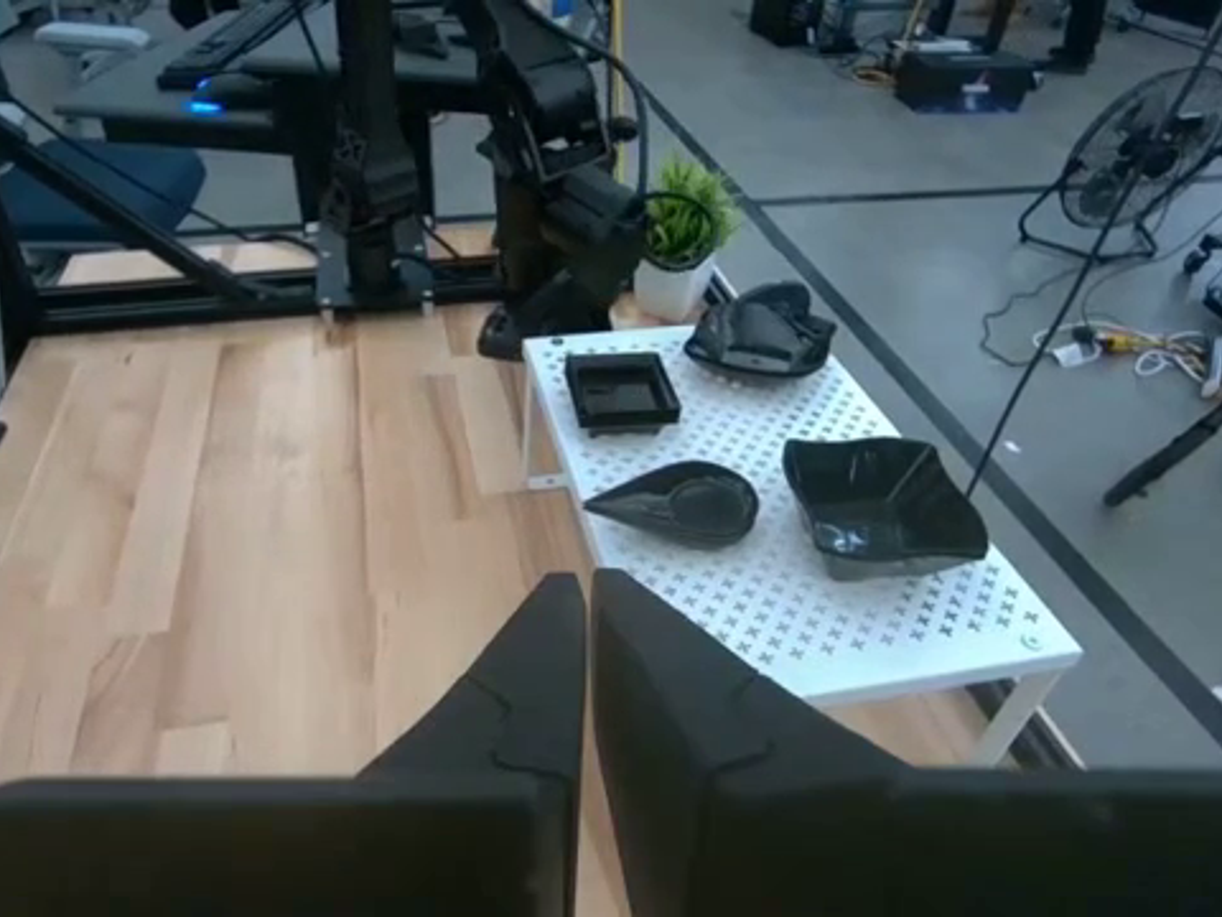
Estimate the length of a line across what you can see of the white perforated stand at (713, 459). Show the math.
True size ≈ 38.0 cm
Edges: (532, 338), (1051, 685)
Size in the image = sqrt((1051 - 532)^2 + (685 - 338)^2) = 624 px
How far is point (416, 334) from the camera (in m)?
0.856
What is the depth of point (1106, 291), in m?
2.753
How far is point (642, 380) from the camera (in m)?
0.543
